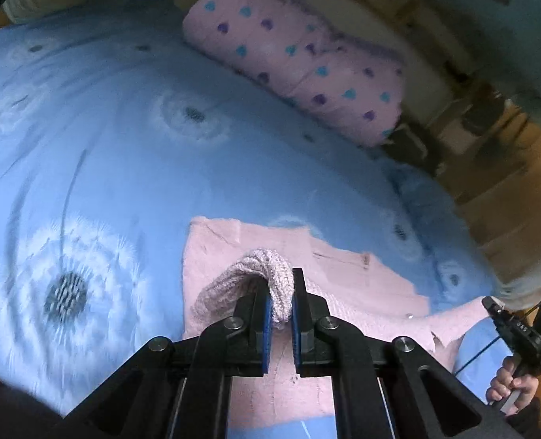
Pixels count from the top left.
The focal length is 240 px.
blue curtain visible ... Nope
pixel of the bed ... column 123, row 146
